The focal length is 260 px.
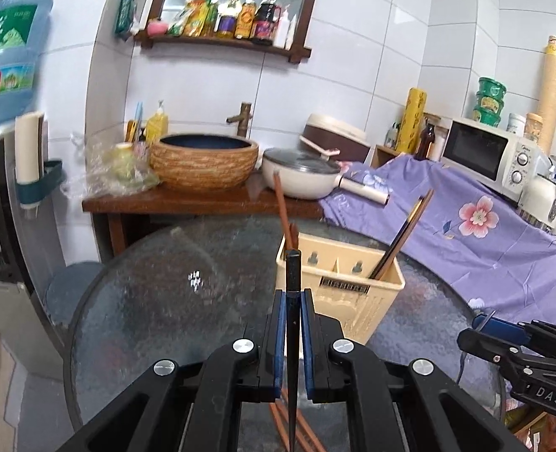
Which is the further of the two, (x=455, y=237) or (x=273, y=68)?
(x=273, y=68)

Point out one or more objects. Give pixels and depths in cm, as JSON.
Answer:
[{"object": "cream utensil holder", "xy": [339, 296], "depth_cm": 26.6}, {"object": "wooden side table", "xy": [194, 203], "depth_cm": 73.0}, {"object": "thin black chopstick", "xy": [293, 283], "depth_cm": 11.6}, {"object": "purple flowered cloth", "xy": [484, 233], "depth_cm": 67.6}]

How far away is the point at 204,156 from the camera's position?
710 millimetres

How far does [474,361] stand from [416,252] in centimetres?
47.2

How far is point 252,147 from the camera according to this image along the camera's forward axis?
85.5 centimetres

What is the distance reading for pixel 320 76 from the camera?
1.074m

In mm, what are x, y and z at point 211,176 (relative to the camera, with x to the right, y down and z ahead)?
(-202, -150, 751)

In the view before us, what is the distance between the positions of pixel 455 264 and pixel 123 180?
3.621 feet

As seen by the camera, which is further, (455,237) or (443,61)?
(443,61)

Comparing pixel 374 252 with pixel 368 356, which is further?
pixel 374 252

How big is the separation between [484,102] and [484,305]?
0.873 metres

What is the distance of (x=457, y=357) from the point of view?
1.098 feet

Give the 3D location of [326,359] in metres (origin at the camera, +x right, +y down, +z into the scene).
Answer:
(0.014, 0.041, 0.071)

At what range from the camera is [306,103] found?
3.694 ft

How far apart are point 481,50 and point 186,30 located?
55.20 inches

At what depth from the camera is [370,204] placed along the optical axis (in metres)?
0.852

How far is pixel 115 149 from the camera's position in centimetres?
71.7

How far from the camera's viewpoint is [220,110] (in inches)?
41.22
